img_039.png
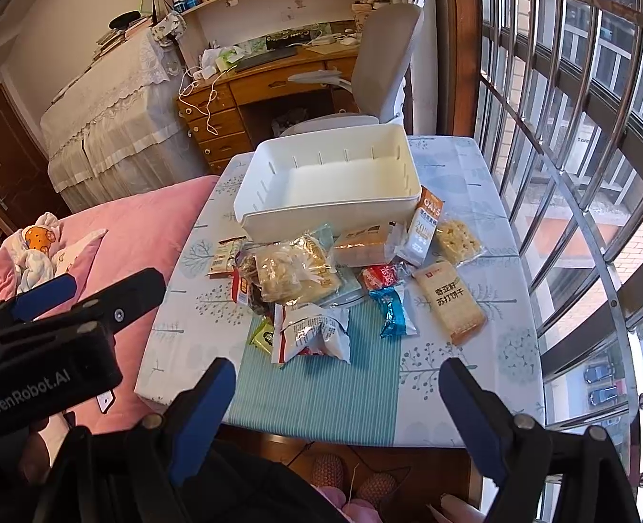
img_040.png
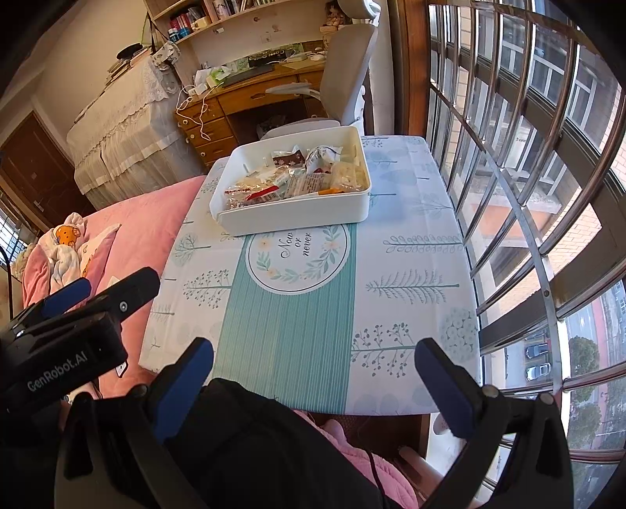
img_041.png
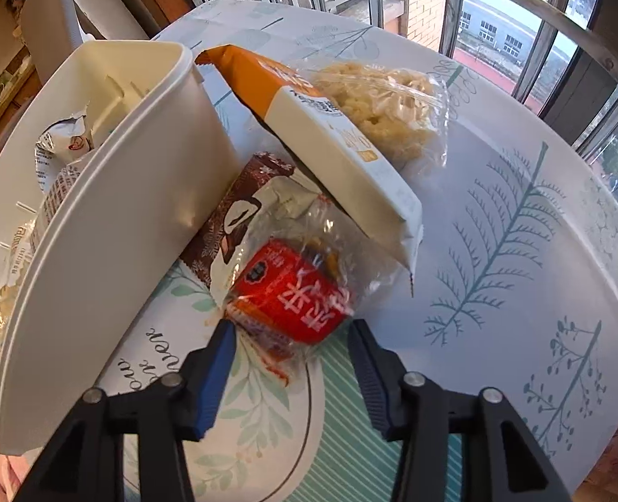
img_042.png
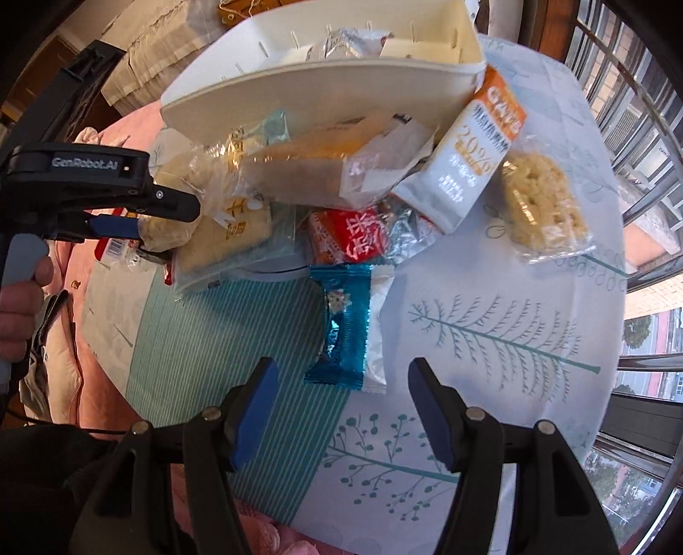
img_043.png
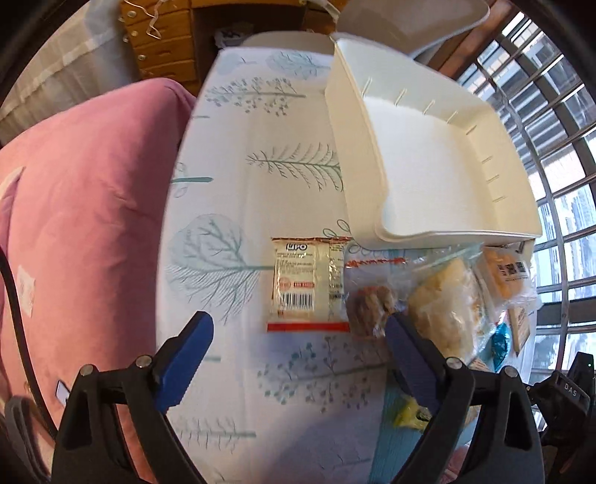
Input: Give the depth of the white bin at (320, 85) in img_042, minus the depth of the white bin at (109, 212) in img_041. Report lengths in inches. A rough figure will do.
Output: 2 inches.
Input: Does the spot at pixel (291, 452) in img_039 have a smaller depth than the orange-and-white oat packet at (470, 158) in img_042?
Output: No.
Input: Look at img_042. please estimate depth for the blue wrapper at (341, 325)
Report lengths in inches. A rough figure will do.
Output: 6 inches.
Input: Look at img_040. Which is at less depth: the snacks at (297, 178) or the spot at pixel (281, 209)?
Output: The spot at pixel (281, 209).
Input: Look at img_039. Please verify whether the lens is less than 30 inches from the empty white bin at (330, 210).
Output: Yes.
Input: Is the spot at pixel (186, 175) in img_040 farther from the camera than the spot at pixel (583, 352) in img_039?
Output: Yes.
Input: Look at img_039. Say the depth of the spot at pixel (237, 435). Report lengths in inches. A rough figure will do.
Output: 38 inches.
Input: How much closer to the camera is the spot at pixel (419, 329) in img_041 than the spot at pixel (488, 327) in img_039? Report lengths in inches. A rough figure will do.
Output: 9 inches.
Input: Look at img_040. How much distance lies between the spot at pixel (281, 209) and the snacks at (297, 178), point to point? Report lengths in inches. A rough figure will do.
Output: 4 inches.
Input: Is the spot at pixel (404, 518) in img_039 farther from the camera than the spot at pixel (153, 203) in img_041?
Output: Yes.
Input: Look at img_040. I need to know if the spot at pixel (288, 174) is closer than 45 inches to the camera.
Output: Yes.
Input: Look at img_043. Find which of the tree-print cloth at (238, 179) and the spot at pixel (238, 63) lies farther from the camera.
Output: The spot at pixel (238, 63).
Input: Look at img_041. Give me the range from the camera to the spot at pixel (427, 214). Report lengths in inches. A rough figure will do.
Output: 5 inches.
